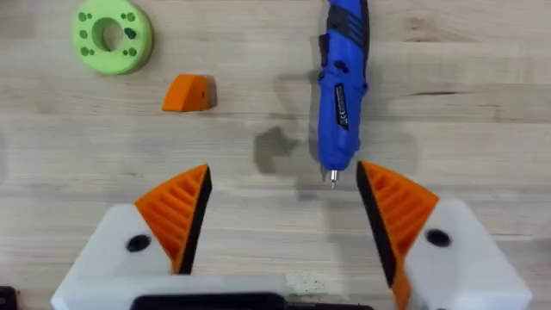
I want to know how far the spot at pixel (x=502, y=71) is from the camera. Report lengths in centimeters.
36.2 centimeters, roughly.
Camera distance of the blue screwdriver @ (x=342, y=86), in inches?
Maybe 13.1 inches.
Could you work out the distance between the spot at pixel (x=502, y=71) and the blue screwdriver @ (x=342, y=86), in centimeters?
About 19.4 centimeters.
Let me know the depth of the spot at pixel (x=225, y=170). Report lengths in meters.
Close to 0.400 meters.
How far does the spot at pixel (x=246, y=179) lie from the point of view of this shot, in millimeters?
400 millimeters.
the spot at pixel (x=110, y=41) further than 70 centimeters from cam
no
